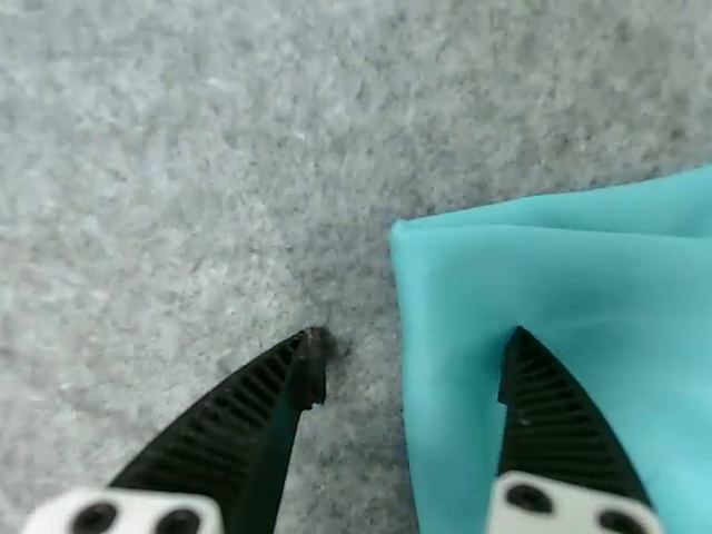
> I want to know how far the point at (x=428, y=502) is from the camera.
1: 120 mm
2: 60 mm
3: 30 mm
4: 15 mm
1
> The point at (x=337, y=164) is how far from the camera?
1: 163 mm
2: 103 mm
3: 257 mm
2
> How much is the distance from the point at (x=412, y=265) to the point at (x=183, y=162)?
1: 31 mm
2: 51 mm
2
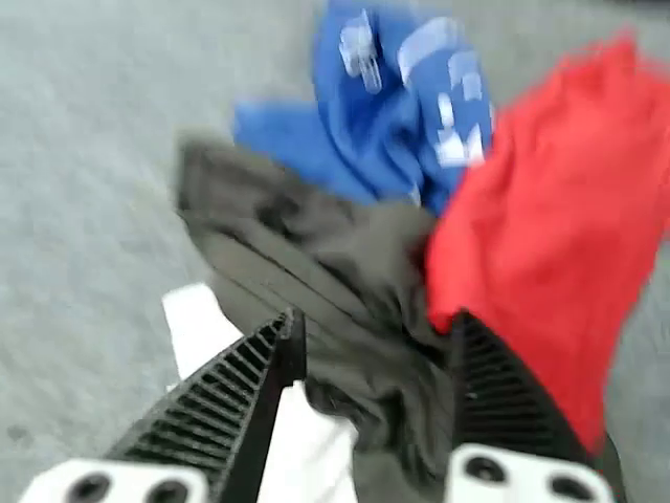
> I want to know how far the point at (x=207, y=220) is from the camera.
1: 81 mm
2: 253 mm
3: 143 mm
2
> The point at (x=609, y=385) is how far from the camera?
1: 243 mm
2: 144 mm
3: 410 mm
1
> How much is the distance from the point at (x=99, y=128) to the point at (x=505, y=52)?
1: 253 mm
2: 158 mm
1
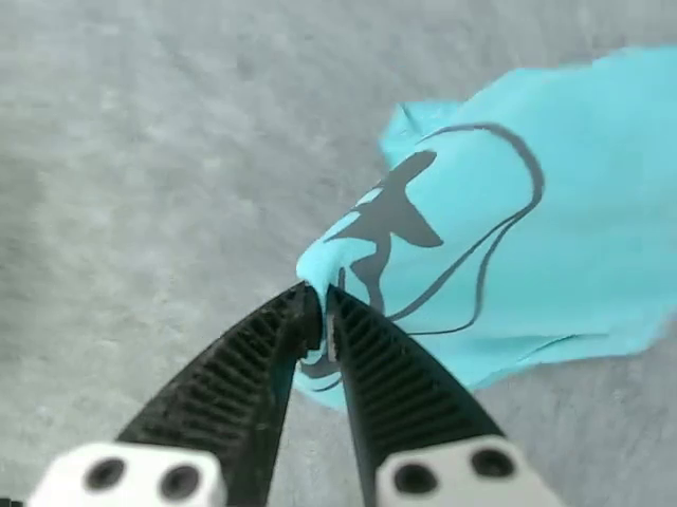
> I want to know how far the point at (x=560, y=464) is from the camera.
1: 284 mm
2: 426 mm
1
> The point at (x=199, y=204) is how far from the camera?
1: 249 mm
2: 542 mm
1
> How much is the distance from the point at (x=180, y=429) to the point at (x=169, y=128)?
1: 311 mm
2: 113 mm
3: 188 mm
3
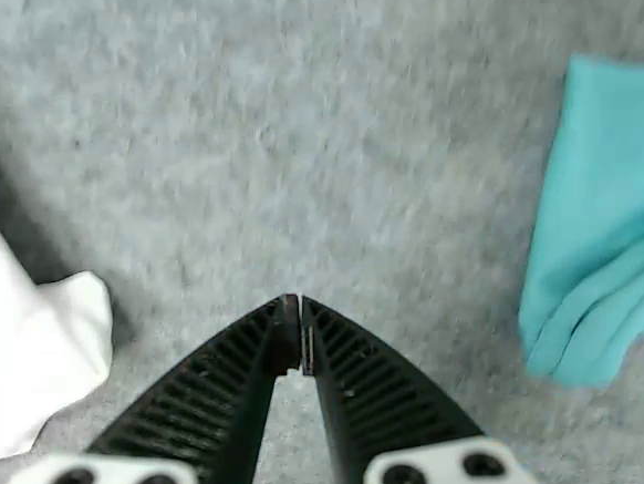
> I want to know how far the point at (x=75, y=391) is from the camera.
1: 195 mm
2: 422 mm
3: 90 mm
1
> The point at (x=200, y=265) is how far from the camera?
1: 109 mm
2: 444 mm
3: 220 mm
3
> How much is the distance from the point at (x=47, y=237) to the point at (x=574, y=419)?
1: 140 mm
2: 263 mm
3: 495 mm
2
